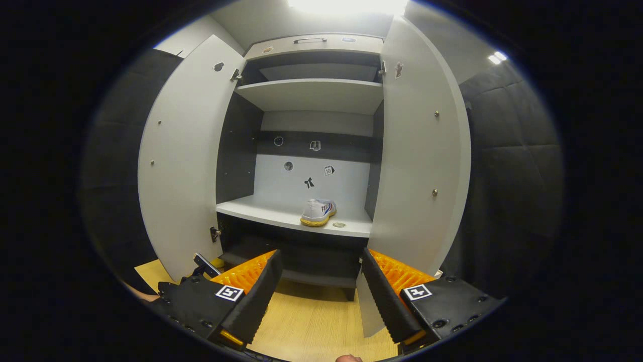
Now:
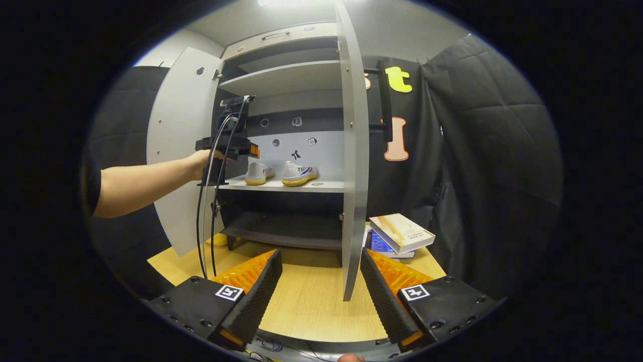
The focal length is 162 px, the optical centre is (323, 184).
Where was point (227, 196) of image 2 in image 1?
[229, 220]
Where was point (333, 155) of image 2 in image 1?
[350, 186]
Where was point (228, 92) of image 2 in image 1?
[244, 99]
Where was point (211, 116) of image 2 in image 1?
[223, 122]
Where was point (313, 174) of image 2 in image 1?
[332, 211]
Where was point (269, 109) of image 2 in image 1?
[285, 126]
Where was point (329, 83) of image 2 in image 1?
[359, 106]
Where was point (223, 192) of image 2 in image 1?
[226, 217]
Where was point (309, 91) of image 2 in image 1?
[333, 113]
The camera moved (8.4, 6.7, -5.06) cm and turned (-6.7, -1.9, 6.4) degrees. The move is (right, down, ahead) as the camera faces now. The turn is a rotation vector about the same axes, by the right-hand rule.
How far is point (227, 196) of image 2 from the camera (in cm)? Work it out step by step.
In image 1: (229, 220)
Lens distortion: too large to triangulate
Estimated depth ≈ 57.7 cm
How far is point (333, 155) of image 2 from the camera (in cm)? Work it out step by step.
In image 1: (350, 186)
Lens distortion: small
With the camera's turn undone = (350, 186) rotated by (6.7, 1.9, -6.4) degrees = (355, 164)
Disparity in x = 355 − 333 = 22 px
Pixels from centre = 355 − 323 = 32 px
Depth = (focal length × move right − pixels from centre × move ahead) ÷ disparity = (162 × 8.4 − 32 × (-5.06)) ÷ 22 = (1360.8 − (-161.92)) ÷ 22 = 1522.72 ÷ 22 = 69.2 cm
